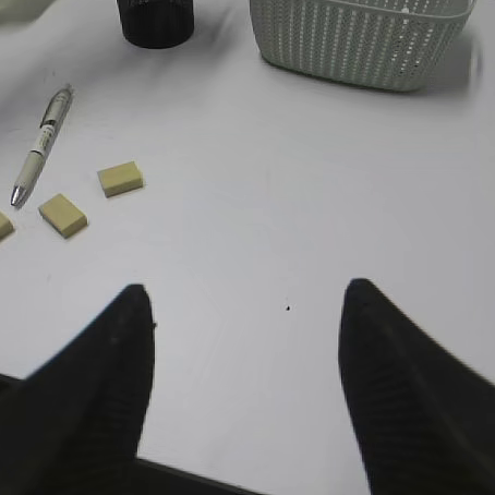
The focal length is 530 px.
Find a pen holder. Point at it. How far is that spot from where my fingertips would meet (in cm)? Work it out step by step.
Where the fingertips would meet: pixel (250, 325), depth: about 12.1 cm
Pen holder: pixel (154, 10), depth: about 51.3 cm
Forward = object depth - fingertip depth = 51.3 - 12.1 = 39.2 cm
Right of the fingertips: about -9.5 cm
Down from the fingertips: about -21.9 cm
Distance = sqrt(forward^2 + right^2 + down^2) = sqrt(39.2^2 + (-9.5)^2 + (-21.9)^2) = 45.9 cm
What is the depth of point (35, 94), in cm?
49.1
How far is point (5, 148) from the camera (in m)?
0.448
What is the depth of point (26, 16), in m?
0.563
